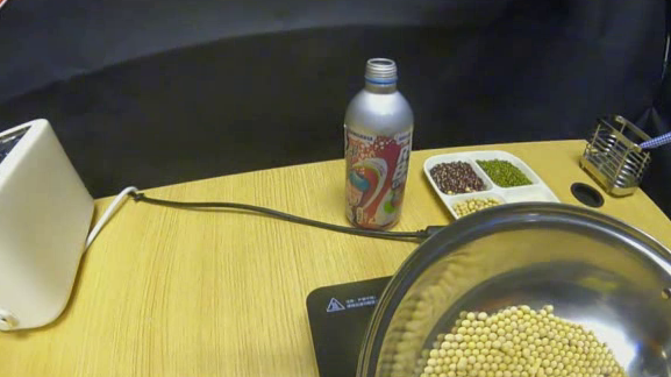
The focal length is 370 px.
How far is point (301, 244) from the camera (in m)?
0.357
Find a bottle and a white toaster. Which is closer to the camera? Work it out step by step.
Bottle: at (378, 115), depth ≈ 28.5 cm
White toaster: at (0, 226), depth ≈ 22.7 cm
Compare the depths: 22.7 < 28.5
Closer: white toaster
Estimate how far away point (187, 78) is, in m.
0.414
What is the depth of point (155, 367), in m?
0.250
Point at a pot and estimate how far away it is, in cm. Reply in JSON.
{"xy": [527, 253], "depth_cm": 21.4}
